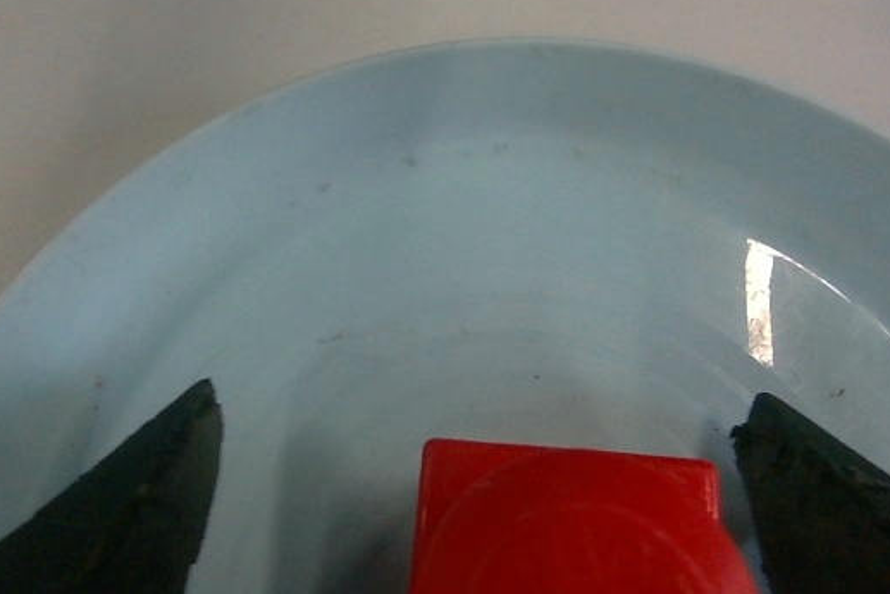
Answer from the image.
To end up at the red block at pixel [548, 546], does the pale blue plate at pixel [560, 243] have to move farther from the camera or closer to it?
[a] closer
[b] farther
[a] closer
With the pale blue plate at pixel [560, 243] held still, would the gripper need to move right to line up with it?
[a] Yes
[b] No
[a] Yes
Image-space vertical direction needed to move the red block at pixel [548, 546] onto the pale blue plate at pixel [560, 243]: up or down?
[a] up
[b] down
[a] up
